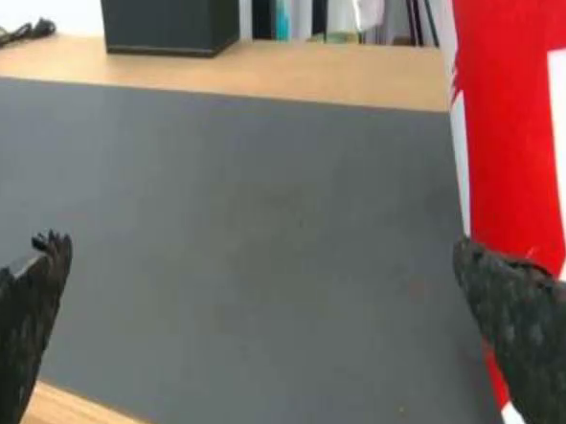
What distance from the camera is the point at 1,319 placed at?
0.272 ft

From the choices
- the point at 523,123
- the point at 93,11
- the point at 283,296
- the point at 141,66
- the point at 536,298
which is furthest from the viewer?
the point at 93,11

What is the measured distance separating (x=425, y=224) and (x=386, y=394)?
14.9 cm

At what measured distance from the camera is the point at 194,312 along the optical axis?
287mm

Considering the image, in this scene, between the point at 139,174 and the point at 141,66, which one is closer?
the point at 139,174

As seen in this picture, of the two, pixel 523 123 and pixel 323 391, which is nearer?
pixel 523 123

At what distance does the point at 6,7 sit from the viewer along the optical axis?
3.231 ft

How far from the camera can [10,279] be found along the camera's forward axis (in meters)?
0.09

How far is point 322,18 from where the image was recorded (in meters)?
1.45

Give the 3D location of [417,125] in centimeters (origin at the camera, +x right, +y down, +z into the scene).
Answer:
(13.8, -6.7, 51.4)

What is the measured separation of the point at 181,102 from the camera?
0.57 meters

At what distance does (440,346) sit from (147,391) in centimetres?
16.1

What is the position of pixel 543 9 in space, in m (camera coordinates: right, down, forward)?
(0.081, -0.047, 0.160)

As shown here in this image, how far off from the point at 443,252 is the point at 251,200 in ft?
0.49

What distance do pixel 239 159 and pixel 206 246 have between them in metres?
0.13

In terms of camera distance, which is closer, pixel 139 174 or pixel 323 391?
pixel 323 391

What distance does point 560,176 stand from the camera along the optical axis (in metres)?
0.16

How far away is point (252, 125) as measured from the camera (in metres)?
0.52

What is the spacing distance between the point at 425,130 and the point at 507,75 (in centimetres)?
33.4

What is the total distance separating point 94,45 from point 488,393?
0.81 m

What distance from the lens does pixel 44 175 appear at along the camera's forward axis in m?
0.43

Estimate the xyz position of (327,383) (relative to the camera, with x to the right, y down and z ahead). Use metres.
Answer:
(0.023, 0.068, 0.247)

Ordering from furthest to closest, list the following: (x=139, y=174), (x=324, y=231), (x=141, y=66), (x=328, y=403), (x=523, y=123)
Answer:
(x=141, y=66)
(x=139, y=174)
(x=324, y=231)
(x=328, y=403)
(x=523, y=123)
